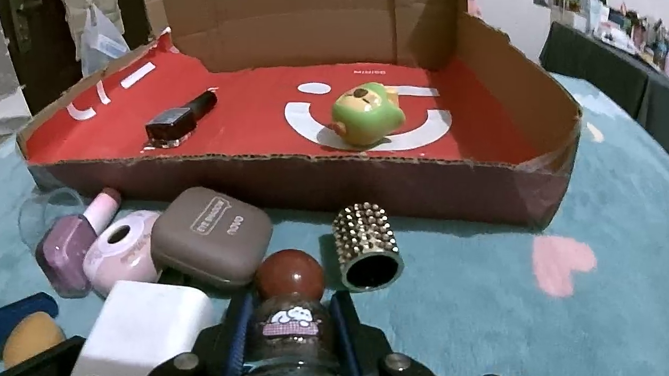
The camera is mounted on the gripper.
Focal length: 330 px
Q: Is pulling the studded gold cylinder seen at (366, 248) to the left in the photo a way to move it away from the black nail polish bottle seen at (179, 117)?
A: no
Q: If the green figurine were nudged slightly to the right in the image, would the gap between it and the black nail polish bottle seen at (179, 117) in the photo shrink?
A: no
Q: Suppose a depth-based mist overlay is applied to the picture. Which of the green figurine or the studded gold cylinder seen at (366, 248) would be hidden less by the mist?
A: the studded gold cylinder
